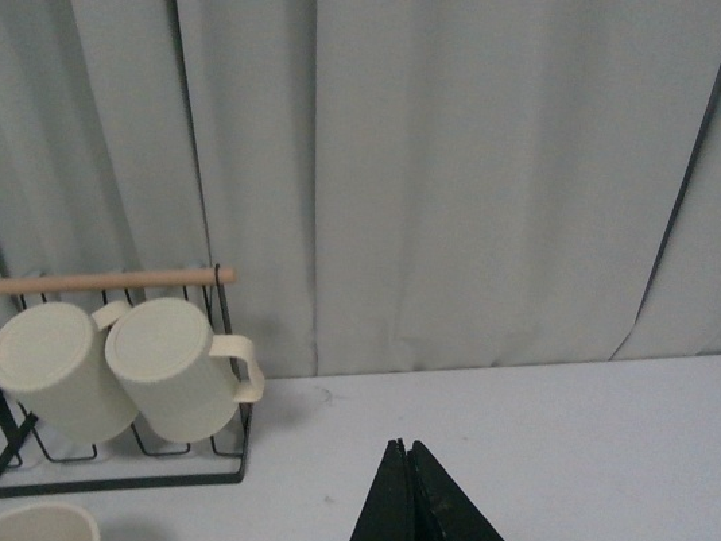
the cup at (167, 358) width across ... 81 mm.
the cup at (167, 358) maximum length ... 118 mm.
camera-to-cup at (167, 358) distance ... 378 mm.
